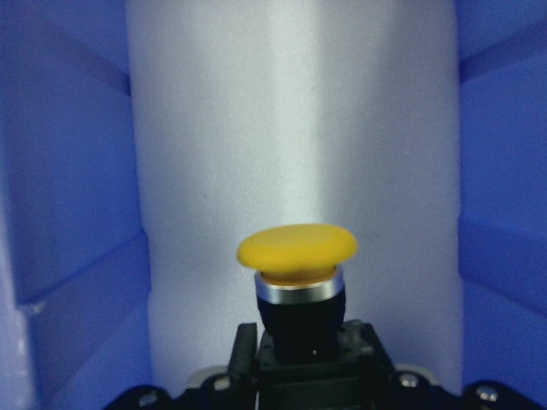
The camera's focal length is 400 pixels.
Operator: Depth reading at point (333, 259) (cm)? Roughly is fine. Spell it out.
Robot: thirteen centimetres
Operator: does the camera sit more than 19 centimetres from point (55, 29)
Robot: nope
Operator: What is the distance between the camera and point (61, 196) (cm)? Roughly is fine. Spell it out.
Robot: thirteen centimetres
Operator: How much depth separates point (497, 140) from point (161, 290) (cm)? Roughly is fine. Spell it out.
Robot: three centimetres
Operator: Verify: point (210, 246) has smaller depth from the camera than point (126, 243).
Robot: nope
